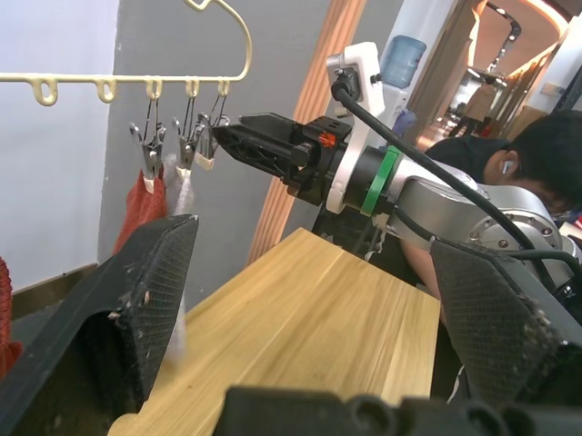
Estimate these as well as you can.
Need the closer of point (265,159) and point (513,373) to the camera. Tell me briefly. Answer: For point (265,159) versus point (513,373), closer to the camera is point (513,373).
nearer the camera? point (477,296) or point (436,242)
Tell me briefly. Answer: Of point (477,296) and point (436,242), the camera is closer to point (477,296).
Point (284,372) is how far from point (477,296) (cm)? Tell me briefly. Answer: From point (477,296) to point (284,372) it is 35.0 centimetres.
does point (359,277) sit closer to the lens than point (307,76) does Answer: No.
What depth would a depth sensor at the camera report for point (284,372) (cm)? Tell me briefly. Answer: From where the picture was taken, point (284,372) is about 39.5 centimetres away.
Give the 3D distance separating point (436,242) and point (359,277). I need it in cm. Tell me briefly. Answer: The segment joining point (436,242) and point (359,277) has a length of 50.5 centimetres.
